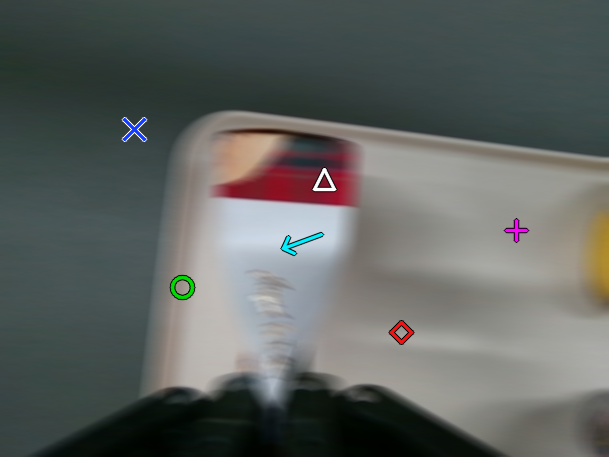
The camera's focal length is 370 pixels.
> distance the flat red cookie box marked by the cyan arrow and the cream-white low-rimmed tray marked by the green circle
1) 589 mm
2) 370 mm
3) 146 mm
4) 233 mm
3
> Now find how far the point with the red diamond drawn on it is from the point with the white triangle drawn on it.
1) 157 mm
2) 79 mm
1
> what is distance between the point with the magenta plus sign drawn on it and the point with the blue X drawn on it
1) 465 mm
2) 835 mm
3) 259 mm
3
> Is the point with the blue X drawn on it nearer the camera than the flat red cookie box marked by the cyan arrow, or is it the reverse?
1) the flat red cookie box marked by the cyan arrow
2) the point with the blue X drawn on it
1
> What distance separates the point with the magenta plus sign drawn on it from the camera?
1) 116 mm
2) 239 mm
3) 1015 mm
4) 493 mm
2
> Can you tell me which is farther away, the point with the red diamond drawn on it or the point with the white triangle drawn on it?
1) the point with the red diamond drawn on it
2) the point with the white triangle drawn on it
1
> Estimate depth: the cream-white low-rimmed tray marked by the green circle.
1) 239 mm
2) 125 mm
1
